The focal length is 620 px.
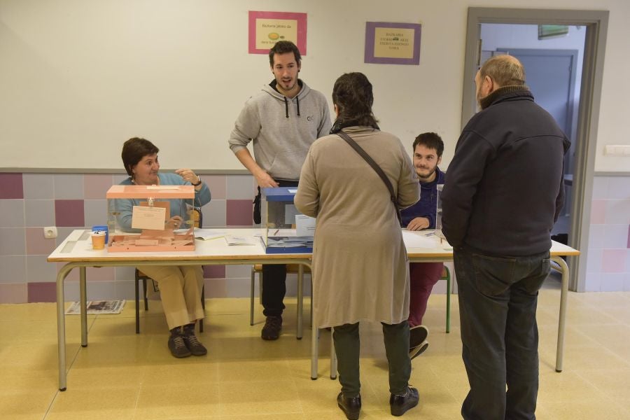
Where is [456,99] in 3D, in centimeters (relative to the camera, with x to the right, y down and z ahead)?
(97, -76, 427)

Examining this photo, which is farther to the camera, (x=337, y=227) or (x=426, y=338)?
(x=426, y=338)

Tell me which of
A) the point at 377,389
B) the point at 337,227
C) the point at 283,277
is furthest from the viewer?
the point at 283,277

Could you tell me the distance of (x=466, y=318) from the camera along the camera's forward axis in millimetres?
2238

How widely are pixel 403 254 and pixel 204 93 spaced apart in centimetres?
207

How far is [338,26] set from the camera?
4062 millimetres

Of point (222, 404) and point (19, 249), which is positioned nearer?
point (222, 404)

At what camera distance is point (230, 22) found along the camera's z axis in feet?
13.0

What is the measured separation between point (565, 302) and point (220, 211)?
7.24ft

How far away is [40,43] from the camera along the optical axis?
3.79 m

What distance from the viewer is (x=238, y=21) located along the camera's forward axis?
395 centimetres

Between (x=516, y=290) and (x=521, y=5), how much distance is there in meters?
2.69

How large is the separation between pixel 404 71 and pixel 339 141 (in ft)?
6.67

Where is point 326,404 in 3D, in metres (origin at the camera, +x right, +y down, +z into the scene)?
(0.05, 0.85, 2.71)

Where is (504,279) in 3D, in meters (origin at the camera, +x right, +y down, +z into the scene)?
(0.65, 0.24, 2.13)

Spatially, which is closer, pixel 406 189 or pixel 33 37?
pixel 406 189

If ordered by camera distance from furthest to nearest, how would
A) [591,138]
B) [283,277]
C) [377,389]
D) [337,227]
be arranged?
[591,138]
[283,277]
[377,389]
[337,227]

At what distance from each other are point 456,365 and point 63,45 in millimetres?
2970

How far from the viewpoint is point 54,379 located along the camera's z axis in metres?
2.91

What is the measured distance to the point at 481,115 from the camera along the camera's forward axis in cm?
207

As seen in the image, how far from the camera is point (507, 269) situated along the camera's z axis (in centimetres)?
211

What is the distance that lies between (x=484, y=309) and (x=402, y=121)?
2.27 m

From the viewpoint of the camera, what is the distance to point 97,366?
3070 mm
